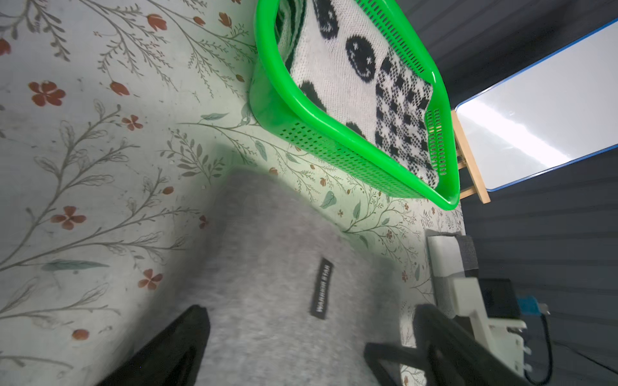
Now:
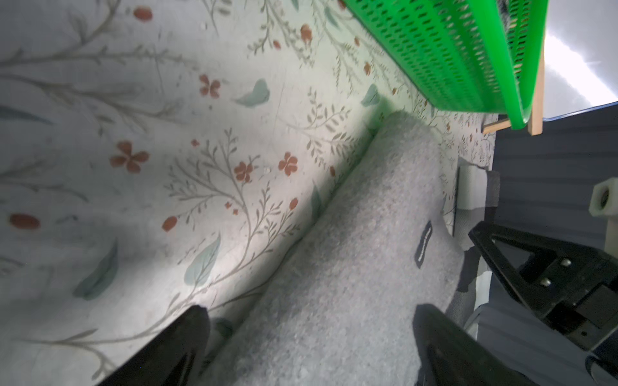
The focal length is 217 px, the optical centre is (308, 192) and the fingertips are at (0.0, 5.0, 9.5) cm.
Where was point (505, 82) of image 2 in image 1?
[420, 188]
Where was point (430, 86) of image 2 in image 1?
[376, 185]
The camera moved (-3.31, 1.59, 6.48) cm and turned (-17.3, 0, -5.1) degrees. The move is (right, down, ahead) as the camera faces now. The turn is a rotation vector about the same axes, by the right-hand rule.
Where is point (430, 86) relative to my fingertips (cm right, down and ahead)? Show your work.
Match in image 1: (376, 185)
Lens distortion: small
With the camera's turn undone = (376, 185) rotated by (17.3, 0, 5.1) degrees = (383, 123)
Disparity in x = 383 − 430 = -47 px
Pixels from centre = 383 − 308 = 75 px
Depth = (focal length × move right − pixels from centre × move ahead) ÷ disparity = (217 × (-3.31) − 75 × 6.48) ÷ (-47) = (-718.27 − 486) ÷ (-47) = -1204.27 ÷ (-47) = 25.6 cm
Right of the camera ≈ 14.5 cm
Down from the camera ≈ -11.7 cm
Offset = (right, down, depth) − fingertips = (14.5, -11.7, 25.6) − (0.0, 5.0, 9.5) = (14.5, -16.7, 16.1) cm
If I closed now, would that point be between the fingertips? no
